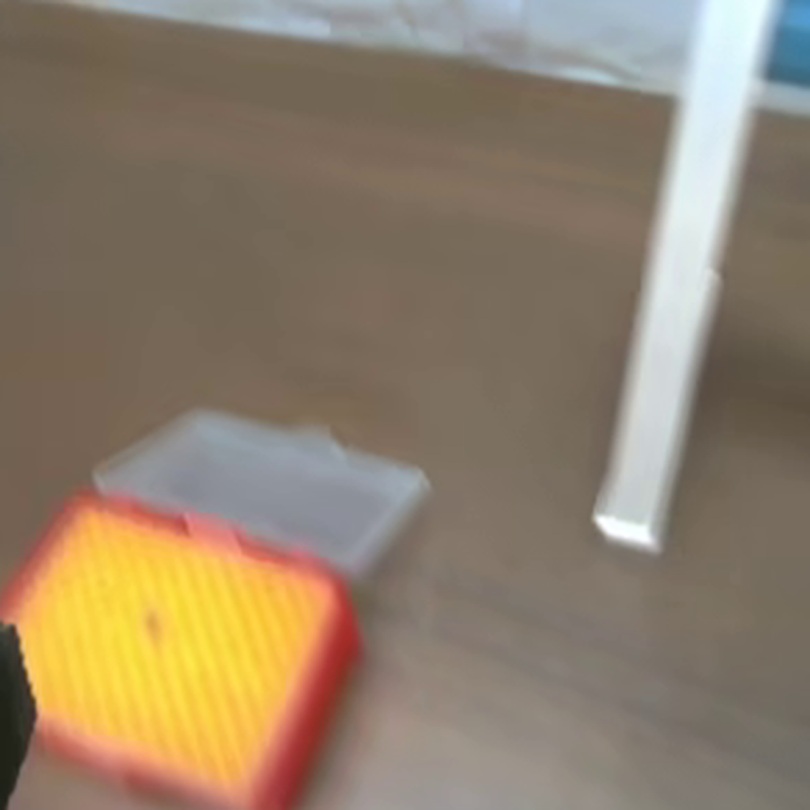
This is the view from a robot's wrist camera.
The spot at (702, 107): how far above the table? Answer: Its height is 20.2 cm.
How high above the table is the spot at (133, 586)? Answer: Its height is 5.7 cm.
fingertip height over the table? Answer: The tips are 28.0 cm up.
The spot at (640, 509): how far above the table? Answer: It's 2.2 cm up.
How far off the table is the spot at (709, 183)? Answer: It's 17.8 cm up.
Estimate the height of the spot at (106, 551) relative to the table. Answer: Its height is 5.7 cm.
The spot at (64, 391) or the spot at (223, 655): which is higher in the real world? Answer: The spot at (223, 655) is higher.
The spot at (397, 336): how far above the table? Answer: It's 0.0 cm up.
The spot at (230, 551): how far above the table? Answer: It's 5.8 cm up.
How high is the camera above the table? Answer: The camera is at 37.7 cm.
